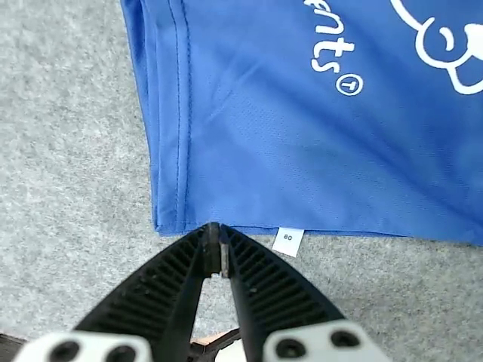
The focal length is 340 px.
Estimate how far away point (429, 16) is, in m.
0.17
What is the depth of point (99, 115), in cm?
19.0
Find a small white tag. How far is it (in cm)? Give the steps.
Pixel: (289, 237)
Endpoints: (283, 252), (292, 228)
Size in pixels = sqrt((292 - 283)**2 + (252 - 228)**2) = 26 px
Actual size ~ 1.6 cm
Depth = focal length * actual size / size in pixels = 340 * 1.6 / 26 = 20.9 cm
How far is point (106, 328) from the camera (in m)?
0.08
